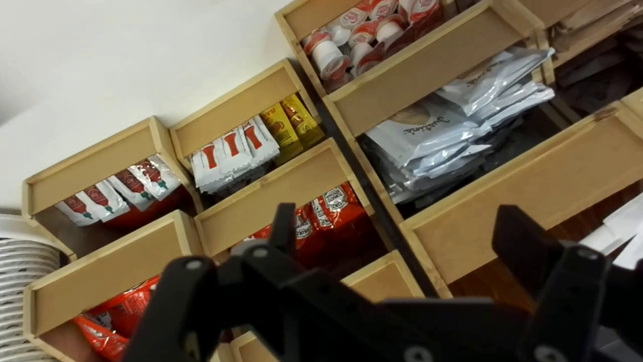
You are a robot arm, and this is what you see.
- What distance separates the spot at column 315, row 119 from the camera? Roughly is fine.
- Approximately 44 cm
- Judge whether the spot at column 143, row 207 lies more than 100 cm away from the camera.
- No
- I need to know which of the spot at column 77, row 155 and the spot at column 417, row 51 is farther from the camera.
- The spot at column 77, row 155
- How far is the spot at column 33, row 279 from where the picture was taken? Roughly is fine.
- Approximately 44 cm
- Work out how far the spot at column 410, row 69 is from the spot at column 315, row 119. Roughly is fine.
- Approximately 15 cm
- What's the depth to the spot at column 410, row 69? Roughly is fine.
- Approximately 31 cm
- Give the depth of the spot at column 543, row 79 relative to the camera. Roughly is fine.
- Approximately 31 cm
